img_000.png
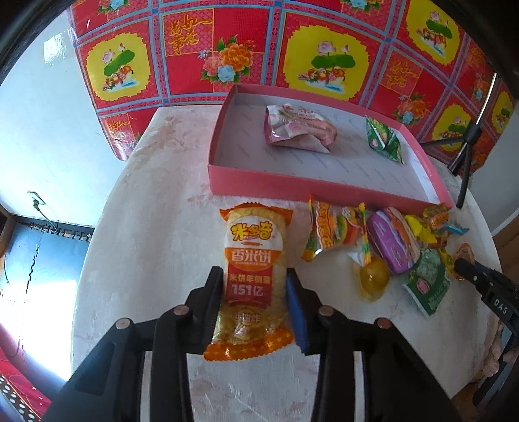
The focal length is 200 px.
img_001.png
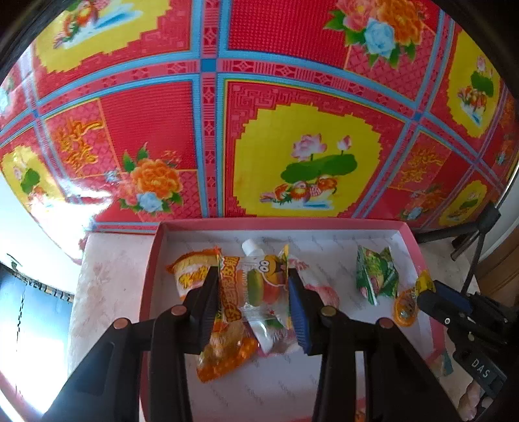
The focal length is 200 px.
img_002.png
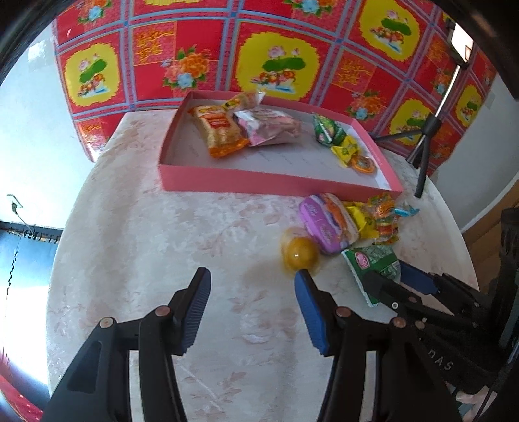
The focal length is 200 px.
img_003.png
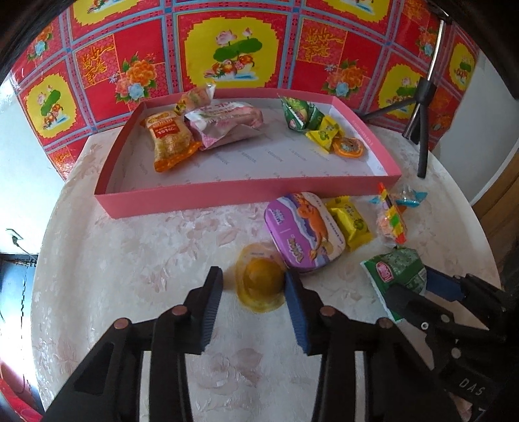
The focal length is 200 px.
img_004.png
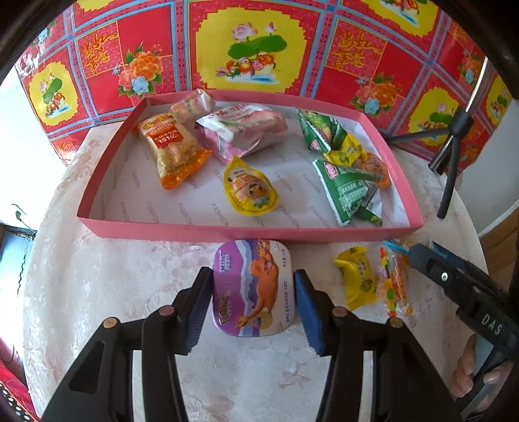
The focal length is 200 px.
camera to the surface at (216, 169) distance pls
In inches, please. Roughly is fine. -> 7
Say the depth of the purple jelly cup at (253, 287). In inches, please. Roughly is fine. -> 4
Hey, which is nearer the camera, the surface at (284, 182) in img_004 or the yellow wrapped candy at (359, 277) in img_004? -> yellow wrapped candy at (359, 277) in img_004
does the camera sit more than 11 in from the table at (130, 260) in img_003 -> Nope
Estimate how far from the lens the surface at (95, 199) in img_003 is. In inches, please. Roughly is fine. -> 6
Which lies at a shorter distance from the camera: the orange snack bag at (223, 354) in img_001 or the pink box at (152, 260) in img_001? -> orange snack bag
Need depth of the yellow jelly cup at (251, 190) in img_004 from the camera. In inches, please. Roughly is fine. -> 5
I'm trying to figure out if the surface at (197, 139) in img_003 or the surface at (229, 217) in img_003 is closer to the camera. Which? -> surface at (229, 217) in img_003
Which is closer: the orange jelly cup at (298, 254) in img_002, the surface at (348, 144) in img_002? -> orange jelly cup at (298, 254) in img_002
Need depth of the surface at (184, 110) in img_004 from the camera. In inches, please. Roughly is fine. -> 6
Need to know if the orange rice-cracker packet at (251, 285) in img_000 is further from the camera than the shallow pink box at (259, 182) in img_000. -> Nope
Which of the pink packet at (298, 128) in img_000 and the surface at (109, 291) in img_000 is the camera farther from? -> pink packet at (298, 128) in img_000
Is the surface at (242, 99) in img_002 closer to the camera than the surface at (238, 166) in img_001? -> Nope
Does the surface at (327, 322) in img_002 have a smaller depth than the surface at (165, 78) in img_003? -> Yep
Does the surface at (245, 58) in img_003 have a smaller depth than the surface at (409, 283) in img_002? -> Nope
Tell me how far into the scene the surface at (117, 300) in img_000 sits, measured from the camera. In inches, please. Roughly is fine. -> 4
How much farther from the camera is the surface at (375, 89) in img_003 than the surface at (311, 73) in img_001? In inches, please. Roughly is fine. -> 5
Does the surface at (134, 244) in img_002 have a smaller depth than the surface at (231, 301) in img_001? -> Nope
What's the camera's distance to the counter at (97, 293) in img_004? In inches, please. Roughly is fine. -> 4
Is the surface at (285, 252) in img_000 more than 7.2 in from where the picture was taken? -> Nope
